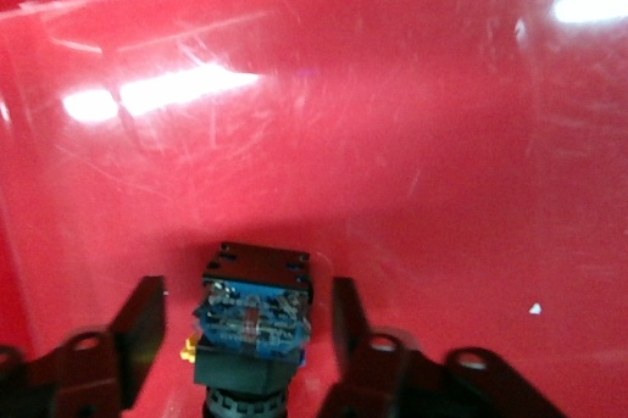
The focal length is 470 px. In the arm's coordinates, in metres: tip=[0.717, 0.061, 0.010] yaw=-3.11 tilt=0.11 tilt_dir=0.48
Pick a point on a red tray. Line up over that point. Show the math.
Red tray: at (374, 56)
Spot straight below the gripper: (247, 319)
Error right in the picture ≈ 0.044 m
Error up in the picture ≈ 0.089 m
Picture right, in the arm's axes = (cos(yaw), sin(yaw)) = (cos(-3.11), sin(-3.11)) = (-1.000, -0.032)
Picture up, in the arm's axes = (-sin(yaw), cos(yaw)) = (0.032, -1.000)
Move = error right · picture right + error up · picture up = 0.044 · (-1.000, -0.032) + 0.089 · (0.032, -1.000) = (-0.041, -0.090) m
Target = tip + move = (0.717, 0.061) + (-0.041, -0.090) = (0.676, -0.029) m
Length of the move = √((-0.041)² + (-0.090)²) = 0.099 m
Lined up to begin with (within 0.02 m)? 0.099 ≥ 0.02, so no
